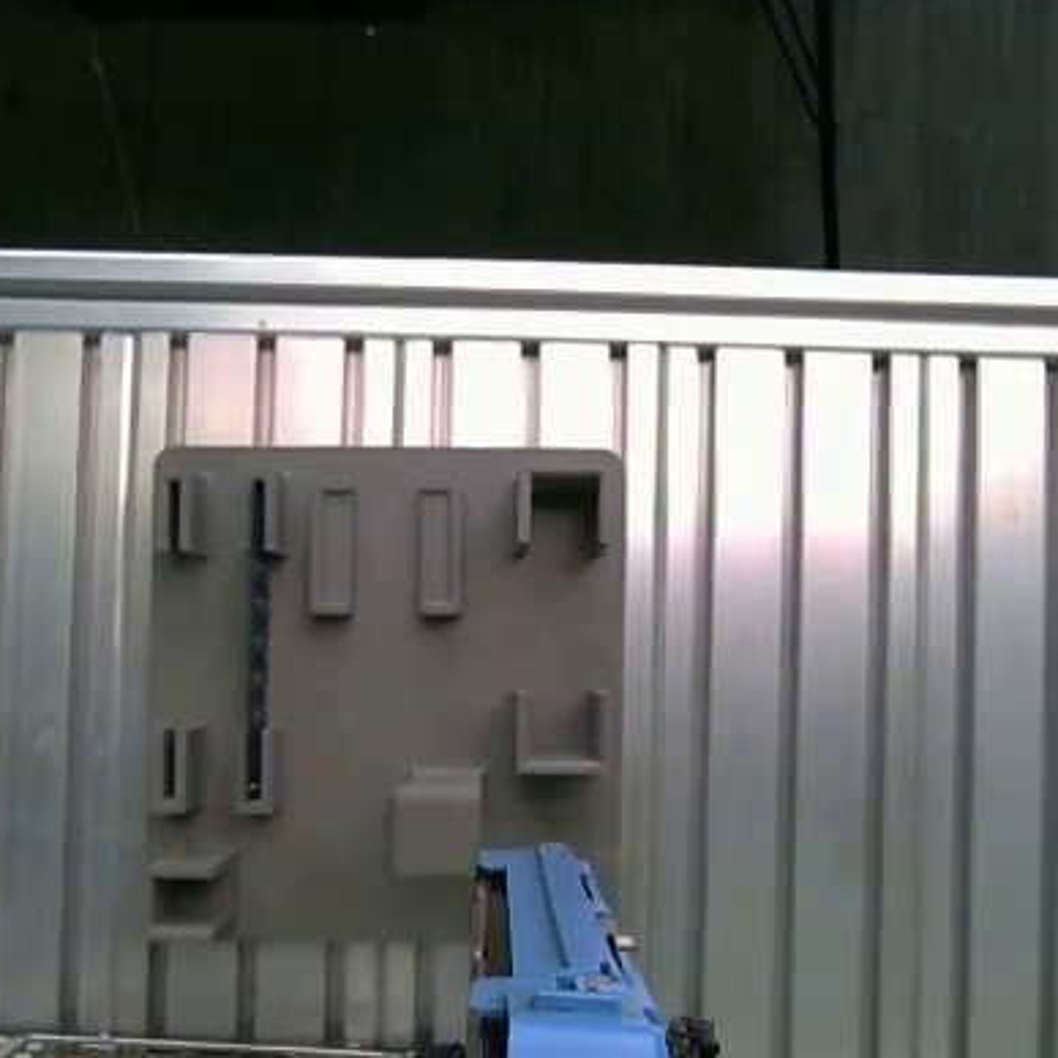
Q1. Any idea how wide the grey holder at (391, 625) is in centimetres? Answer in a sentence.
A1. The real width of the grey holder at (391, 625) is roughly 20.2 centimetres.

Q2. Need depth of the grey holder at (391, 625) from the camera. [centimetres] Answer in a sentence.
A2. The grey holder at (391, 625) sits 46.7 centimetres from the camera.

